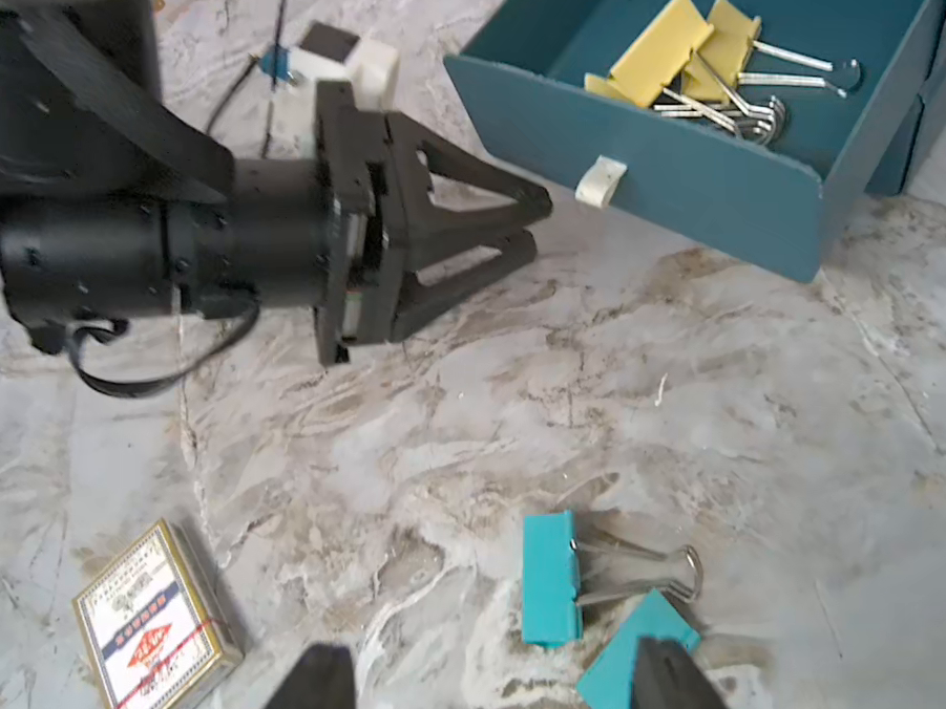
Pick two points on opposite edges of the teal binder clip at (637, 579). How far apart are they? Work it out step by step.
Physical span ≈ 7.9 cm
Opposite edges: (523, 579), (700, 579)
Span in the image = 700 - 523 = 177 px
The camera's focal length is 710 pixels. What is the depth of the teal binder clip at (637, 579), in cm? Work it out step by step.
Depth = focal length * physical span / span in the image = 710 * 7.9 / 177 = 31.7 cm
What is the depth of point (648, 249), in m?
0.413
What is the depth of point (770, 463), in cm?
32.9
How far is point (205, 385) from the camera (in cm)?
45.4
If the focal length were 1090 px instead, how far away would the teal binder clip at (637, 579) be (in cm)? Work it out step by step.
Depth = focal length * physical span / span in the image = 1090 * 7.9 / 177 = 48.6 cm
